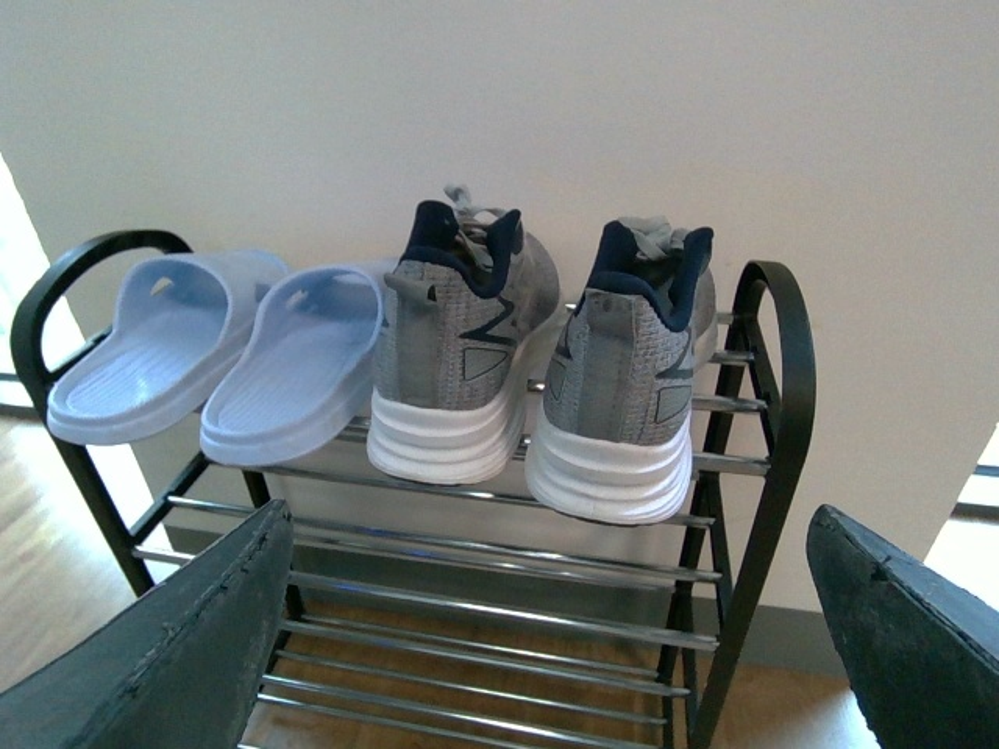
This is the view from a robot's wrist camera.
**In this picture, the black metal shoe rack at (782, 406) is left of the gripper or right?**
right

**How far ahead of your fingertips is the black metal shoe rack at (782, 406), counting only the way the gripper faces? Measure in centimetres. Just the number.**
16.4

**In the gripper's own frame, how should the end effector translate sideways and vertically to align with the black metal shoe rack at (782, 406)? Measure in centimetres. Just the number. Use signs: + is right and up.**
12.1, -8.2

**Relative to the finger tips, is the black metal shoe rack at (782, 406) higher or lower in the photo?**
higher

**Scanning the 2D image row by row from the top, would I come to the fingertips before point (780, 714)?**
yes

